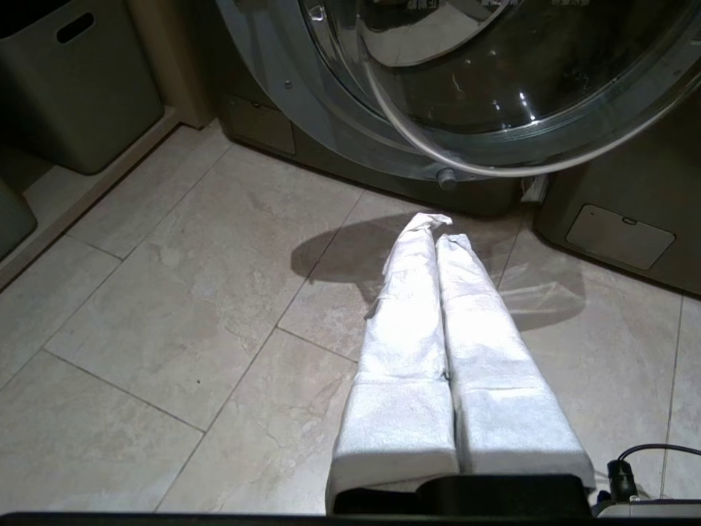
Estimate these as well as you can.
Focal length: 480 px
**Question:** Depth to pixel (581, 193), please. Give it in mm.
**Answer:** Close to 815 mm.

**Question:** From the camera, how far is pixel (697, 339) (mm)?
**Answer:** I'd estimate 827 mm.

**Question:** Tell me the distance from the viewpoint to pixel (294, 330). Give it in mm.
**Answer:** I'd estimate 889 mm.

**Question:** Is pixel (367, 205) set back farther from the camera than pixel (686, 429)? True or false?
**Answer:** true

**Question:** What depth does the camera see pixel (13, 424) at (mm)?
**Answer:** The camera is 821 mm from pixel (13, 424).

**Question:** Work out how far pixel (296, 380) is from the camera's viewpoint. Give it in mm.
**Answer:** Around 836 mm.

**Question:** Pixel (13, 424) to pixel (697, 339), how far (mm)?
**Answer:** approx 1193 mm

